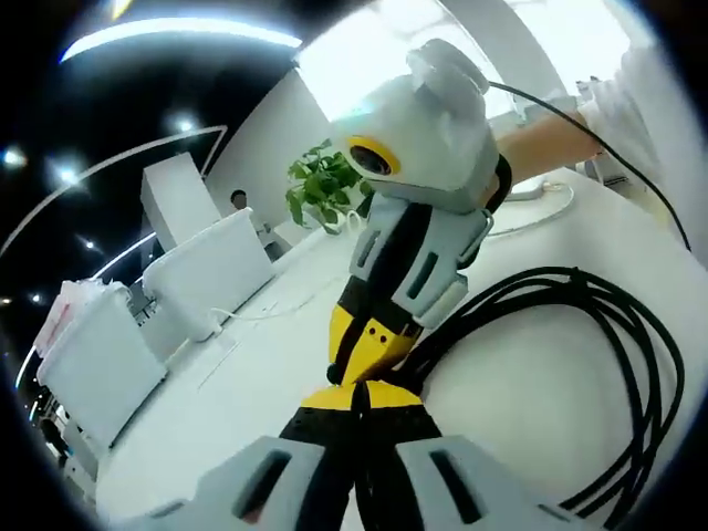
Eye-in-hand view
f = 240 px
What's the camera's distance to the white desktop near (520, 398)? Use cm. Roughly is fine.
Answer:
Looks like 8 centimetres.
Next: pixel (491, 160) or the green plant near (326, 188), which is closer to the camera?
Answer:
Looks like pixel (491, 160).
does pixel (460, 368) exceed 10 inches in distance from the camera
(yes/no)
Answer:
No
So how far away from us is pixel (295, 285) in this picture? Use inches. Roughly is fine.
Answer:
19 inches or so.
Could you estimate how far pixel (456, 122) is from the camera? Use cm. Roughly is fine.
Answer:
8 centimetres.
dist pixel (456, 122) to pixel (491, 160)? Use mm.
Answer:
About 35 millimetres.
